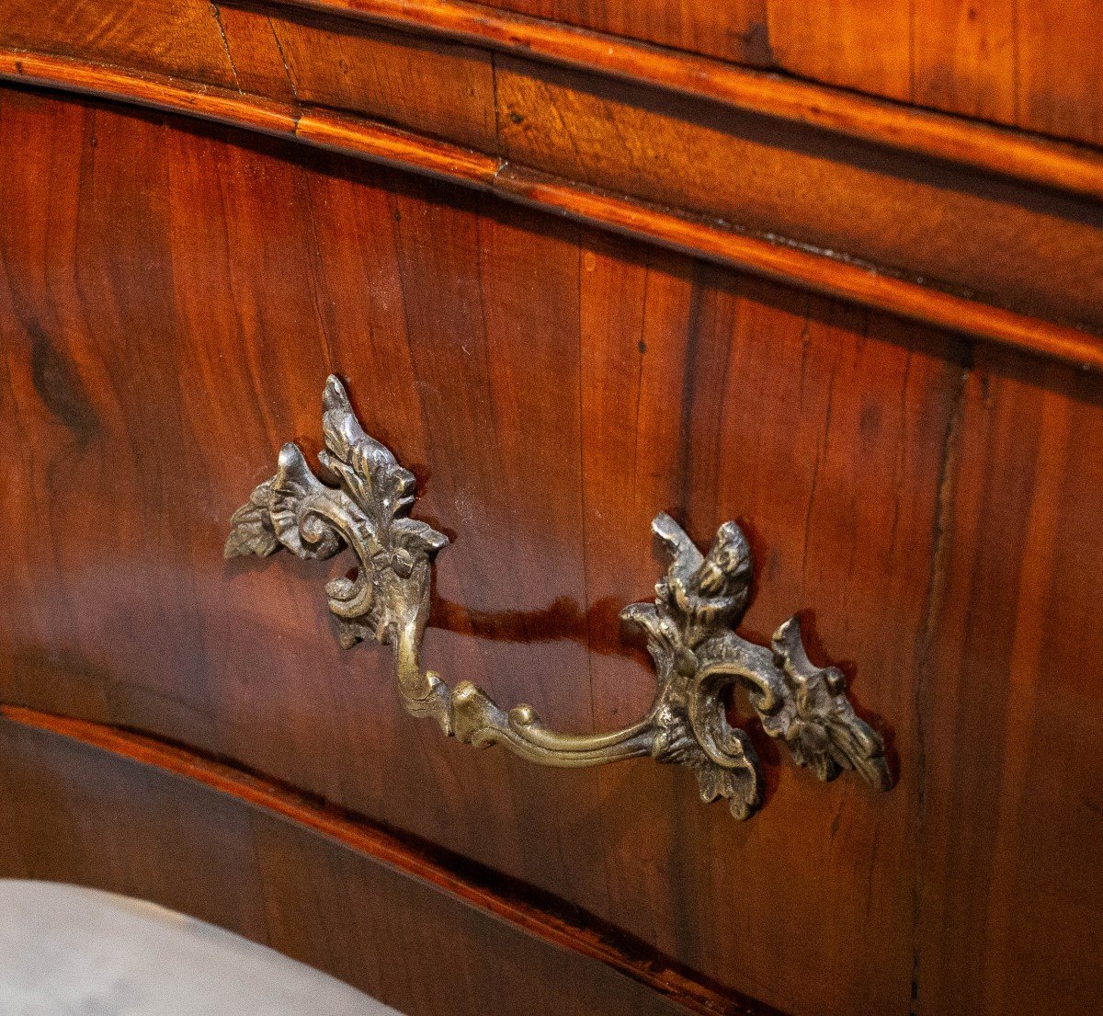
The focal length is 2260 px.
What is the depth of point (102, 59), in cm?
46.0
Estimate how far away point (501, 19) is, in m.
0.40
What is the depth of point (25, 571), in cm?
57.0
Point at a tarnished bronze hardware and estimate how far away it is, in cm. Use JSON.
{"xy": [666, 624], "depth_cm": 44.5}
